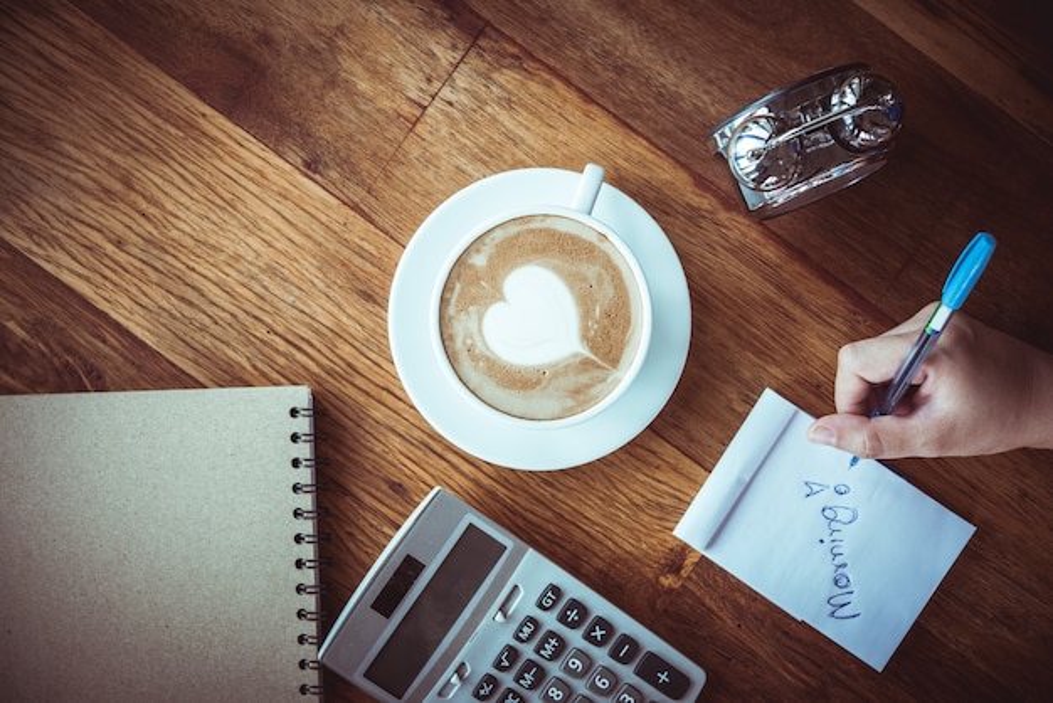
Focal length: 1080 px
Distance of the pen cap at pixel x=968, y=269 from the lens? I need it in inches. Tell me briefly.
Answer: The range from the camera to the pen cap at pixel x=968, y=269 is 19.0 in.
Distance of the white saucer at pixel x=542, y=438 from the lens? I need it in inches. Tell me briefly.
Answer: The range from the camera to the white saucer at pixel x=542, y=438 is 21.6 in.
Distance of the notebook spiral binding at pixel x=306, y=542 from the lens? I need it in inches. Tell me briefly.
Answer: The range from the camera to the notebook spiral binding at pixel x=306, y=542 is 22.3 in.
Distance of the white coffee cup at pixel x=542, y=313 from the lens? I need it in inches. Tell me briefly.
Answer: The range from the camera to the white coffee cup at pixel x=542, y=313 is 21.1 in.
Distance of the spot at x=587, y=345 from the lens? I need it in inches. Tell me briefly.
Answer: The range from the camera to the spot at x=587, y=345 is 21.2 in.
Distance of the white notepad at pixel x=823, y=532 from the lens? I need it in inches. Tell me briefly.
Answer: The range from the camera to the white notepad at pixel x=823, y=532 is 22.7 in.
